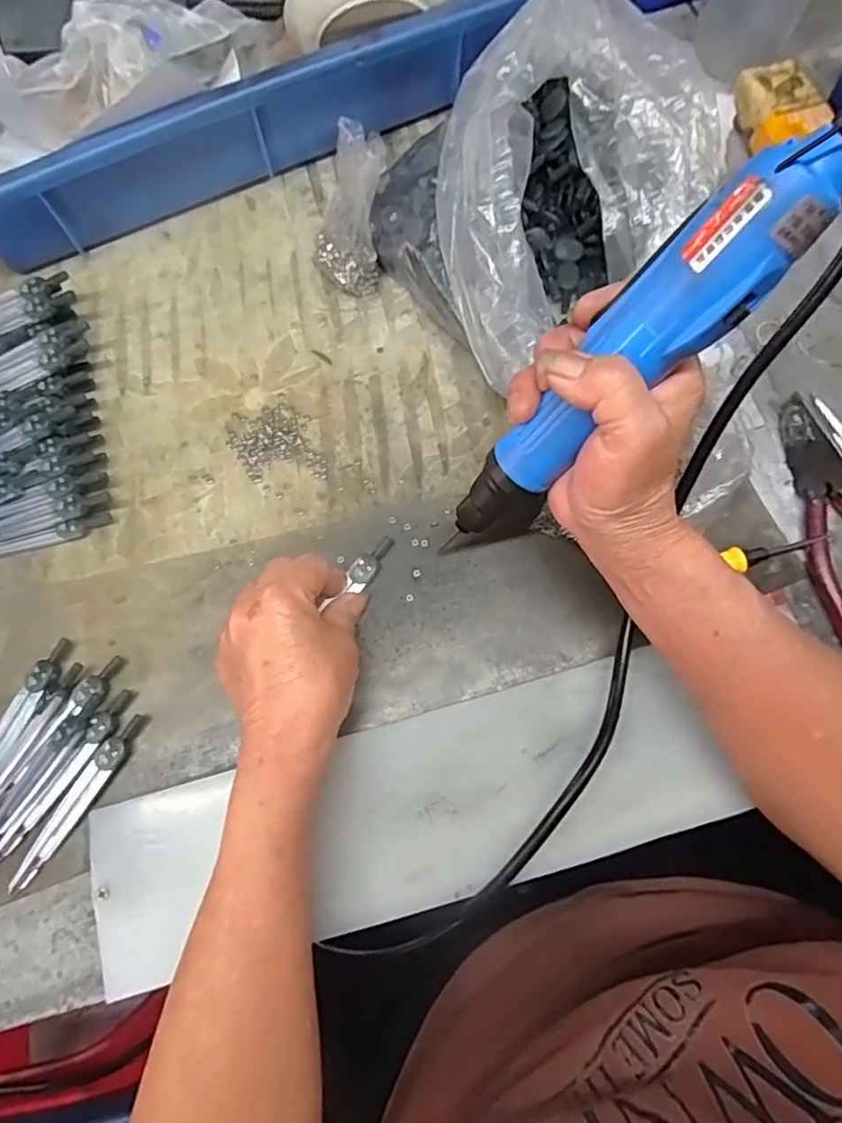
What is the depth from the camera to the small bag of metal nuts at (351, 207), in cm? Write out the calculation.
Edges: (356, 121), (345, 292)
True size across the view ~ 11.4 cm
Size in the image = sqrt((356 - 345)**2 + (292 - 121)**2) = 171 px
Focal length ~ 630 px
Distance = focal length * true size / size in the image = 630 * 11.4 / 171 = 42.0 cm
